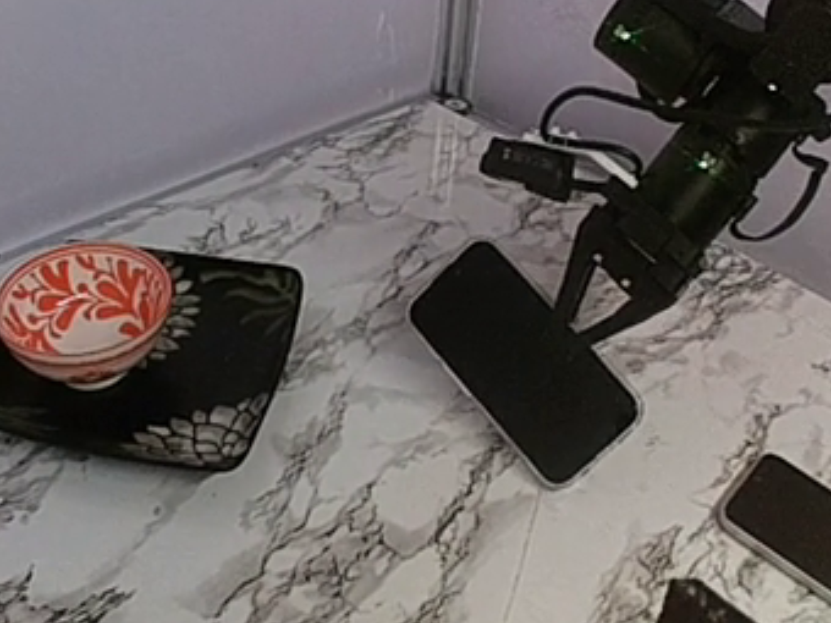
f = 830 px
How broad is the dark slab? Write numbers in words. Seventy-two millimetres.
The dark slab — depth? Write numbers in words. Four hundred seventy-eight millimetres.
